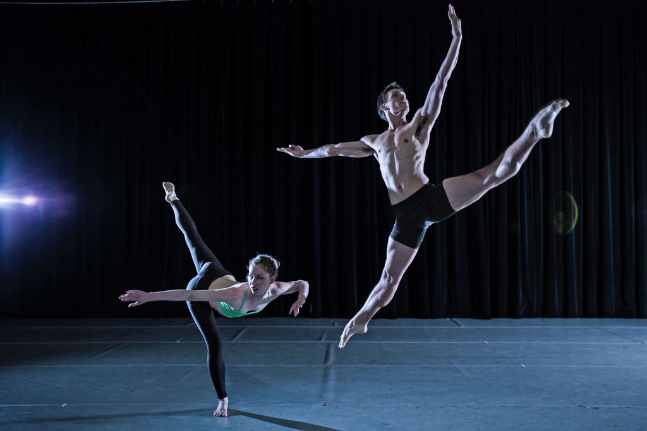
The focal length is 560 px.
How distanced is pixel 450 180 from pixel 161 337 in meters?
5.77

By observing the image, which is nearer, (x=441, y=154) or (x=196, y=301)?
(x=196, y=301)

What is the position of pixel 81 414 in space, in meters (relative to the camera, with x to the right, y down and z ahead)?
(-1.94, 1.59, 4.49)

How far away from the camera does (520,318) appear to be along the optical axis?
8867mm

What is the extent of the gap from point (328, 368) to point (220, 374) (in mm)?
1562

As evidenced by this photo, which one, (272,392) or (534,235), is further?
(534,235)

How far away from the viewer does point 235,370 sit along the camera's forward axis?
19.1 ft

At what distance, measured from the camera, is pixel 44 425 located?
421 cm

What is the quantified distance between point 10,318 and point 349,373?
6455mm

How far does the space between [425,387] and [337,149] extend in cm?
300

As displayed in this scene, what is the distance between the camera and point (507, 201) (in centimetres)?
894

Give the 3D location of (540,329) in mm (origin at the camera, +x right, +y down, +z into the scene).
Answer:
(3080, 1614, 7949)

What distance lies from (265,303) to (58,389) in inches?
102

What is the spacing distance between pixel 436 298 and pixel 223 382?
5.05 metres

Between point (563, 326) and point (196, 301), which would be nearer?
point (196, 301)

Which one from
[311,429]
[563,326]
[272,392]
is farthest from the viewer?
[563,326]

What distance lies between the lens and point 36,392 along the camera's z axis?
504 centimetres

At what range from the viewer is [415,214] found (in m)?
2.76

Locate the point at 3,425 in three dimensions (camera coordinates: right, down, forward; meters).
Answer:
(-2.40, 1.58, 4.21)

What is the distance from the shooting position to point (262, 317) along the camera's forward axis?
9.12 m

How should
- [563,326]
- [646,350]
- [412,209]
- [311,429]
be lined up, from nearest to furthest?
[412,209] < [311,429] < [646,350] < [563,326]

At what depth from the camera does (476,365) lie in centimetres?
584

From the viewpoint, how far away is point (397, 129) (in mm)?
2826
